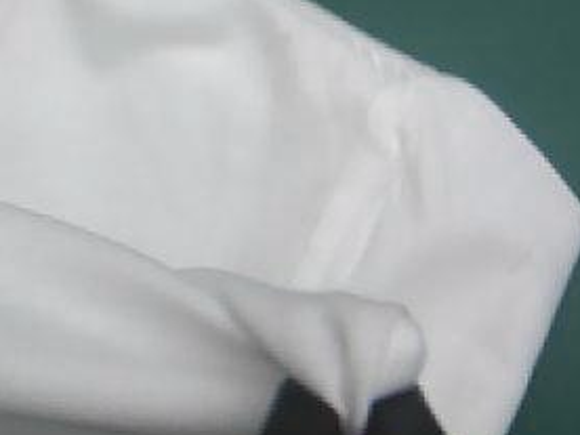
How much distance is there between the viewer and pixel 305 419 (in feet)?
0.349

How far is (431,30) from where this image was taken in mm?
274

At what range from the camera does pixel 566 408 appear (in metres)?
0.253

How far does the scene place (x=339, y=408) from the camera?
0.359ft

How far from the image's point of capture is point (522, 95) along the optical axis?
267 millimetres

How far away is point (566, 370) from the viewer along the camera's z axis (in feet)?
0.834

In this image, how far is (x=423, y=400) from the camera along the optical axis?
0.366ft

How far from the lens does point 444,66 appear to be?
272 millimetres
